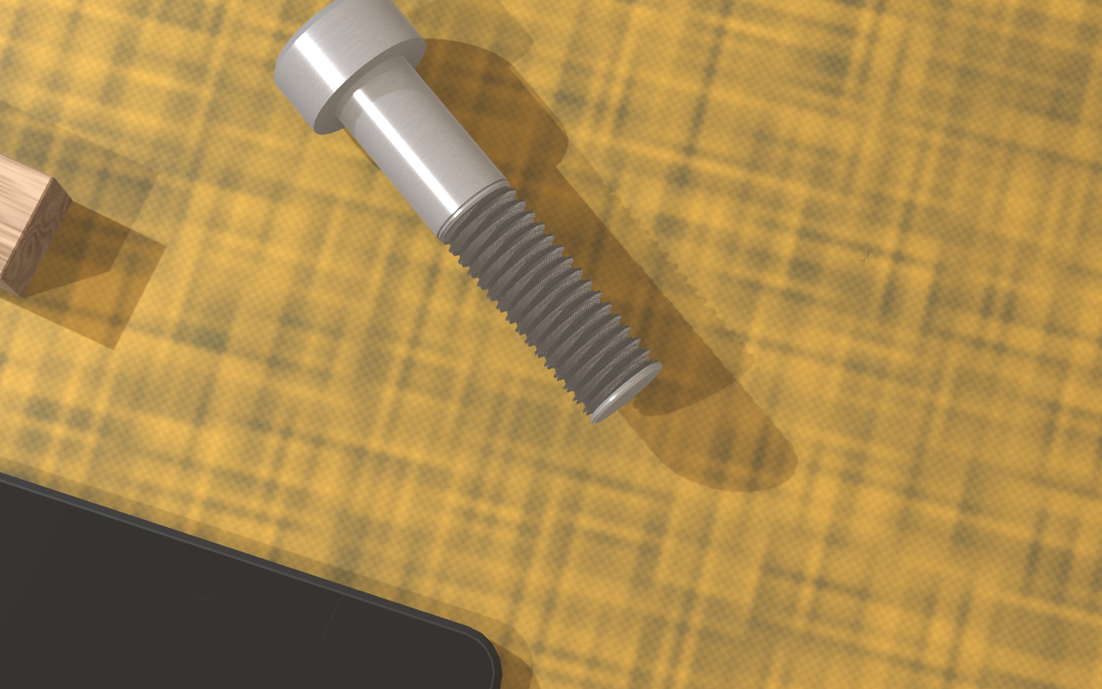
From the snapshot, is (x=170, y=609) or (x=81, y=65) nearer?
(x=170, y=609)

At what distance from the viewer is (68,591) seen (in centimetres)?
47.2

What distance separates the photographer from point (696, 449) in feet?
1.597

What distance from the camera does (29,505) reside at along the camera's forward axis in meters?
0.475

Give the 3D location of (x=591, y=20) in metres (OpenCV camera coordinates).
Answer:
(0.009, -0.073, 0.505)

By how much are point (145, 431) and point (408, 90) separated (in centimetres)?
9.4

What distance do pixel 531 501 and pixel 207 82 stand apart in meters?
0.119

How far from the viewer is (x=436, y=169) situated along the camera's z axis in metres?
0.472

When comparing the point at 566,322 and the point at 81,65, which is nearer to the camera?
the point at 566,322

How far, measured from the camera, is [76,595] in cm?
47.2

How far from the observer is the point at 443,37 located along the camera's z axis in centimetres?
50.4

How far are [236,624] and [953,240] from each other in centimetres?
17.7

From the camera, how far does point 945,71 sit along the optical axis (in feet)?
1.651

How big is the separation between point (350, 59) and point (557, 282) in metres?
0.064

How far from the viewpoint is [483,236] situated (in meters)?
0.473

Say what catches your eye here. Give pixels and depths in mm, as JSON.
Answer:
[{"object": "bolt", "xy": [459, 194], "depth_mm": 471}]

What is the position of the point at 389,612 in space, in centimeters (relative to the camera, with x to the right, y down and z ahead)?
(-3.4, 5.6, 47.1)
